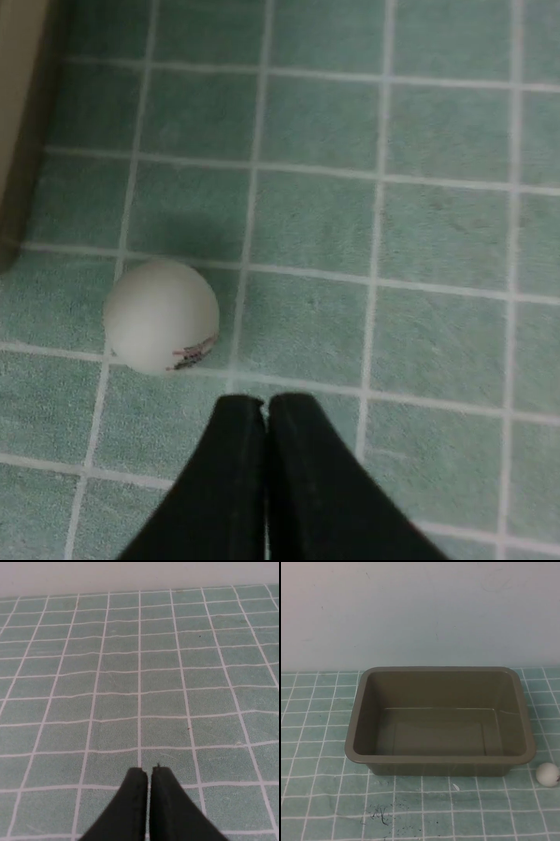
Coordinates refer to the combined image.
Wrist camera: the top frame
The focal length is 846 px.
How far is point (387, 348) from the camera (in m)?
0.31
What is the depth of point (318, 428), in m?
0.10
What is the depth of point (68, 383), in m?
0.32
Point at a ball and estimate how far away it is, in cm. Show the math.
Pixel: (160, 315)
Opposite edges: (103, 316), (219, 316)
Span in the image = 219 - 103 = 116 px
Actual span ≈ 4.0 cm
Distance = focal length × actual span / span in the image = 846 × 4.0 / 116 = 29.2 cm
